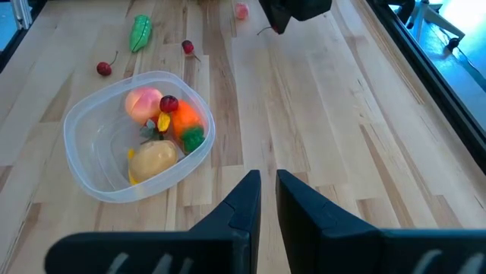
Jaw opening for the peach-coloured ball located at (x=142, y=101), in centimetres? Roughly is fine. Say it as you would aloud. four centimetres
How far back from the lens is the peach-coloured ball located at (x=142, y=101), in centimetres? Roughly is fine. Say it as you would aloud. thirty-three centimetres
